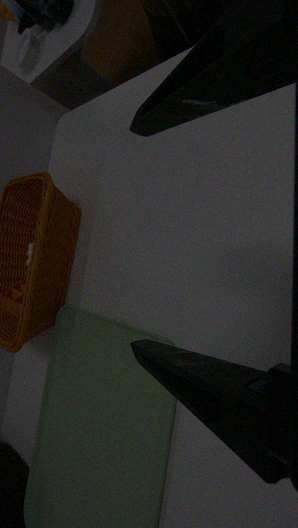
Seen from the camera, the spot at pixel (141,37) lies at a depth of 1.621 meters.
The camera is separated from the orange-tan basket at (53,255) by 0.440 meters.
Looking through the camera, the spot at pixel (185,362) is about 0.094 meters away.
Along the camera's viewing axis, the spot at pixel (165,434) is 0.311 meters out.
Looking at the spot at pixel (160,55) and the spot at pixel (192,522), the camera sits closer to the spot at pixel (192,522).
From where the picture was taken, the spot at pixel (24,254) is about 0.549 meters away.
